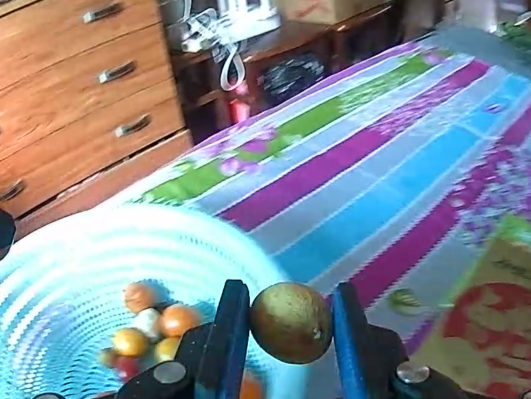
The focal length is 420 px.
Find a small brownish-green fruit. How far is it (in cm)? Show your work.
Location: (292, 322)
Edges: (279, 361), (303, 284)
Apparent size = √((303 - 279)² + (361 - 284)²) = 81 px
Actual size ≈ 2.3 cm
Depth = focal length × actual size / apparent size = 420 × 2.3 / 81 = 11.9 cm
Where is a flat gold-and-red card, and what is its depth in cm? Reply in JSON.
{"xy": [515, 321], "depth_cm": 29.7}
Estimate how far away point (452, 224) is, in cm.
54.6
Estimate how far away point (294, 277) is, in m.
0.494
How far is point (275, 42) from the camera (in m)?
1.432
